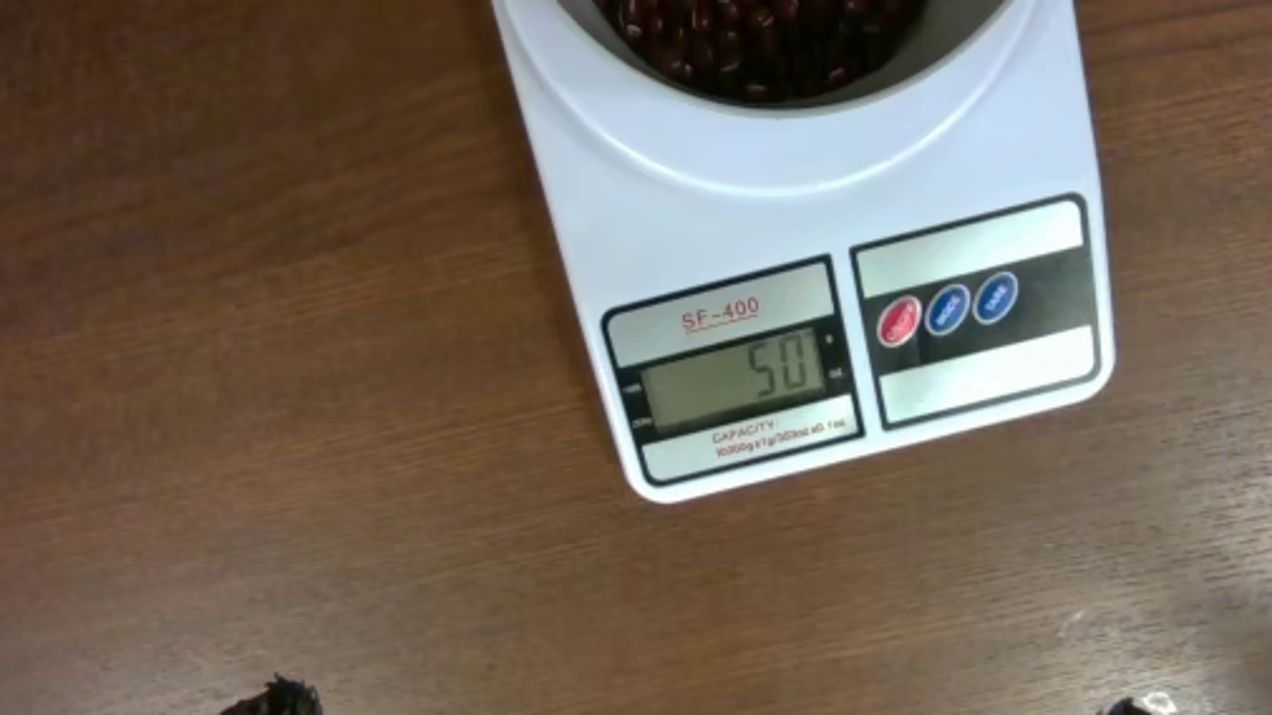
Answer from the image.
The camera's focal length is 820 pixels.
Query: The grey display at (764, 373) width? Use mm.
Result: Approximately 19 millimetres.
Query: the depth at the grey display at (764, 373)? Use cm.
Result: Approximately 24.2 centimetres.
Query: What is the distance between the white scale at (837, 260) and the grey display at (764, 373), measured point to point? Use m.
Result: Approximately 0.039 metres.
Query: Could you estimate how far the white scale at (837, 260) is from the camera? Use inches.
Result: Approximately 9.2 inches.
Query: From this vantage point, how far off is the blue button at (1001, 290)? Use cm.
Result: Approximately 23.8 centimetres.
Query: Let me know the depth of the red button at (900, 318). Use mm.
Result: Approximately 239 millimetres.
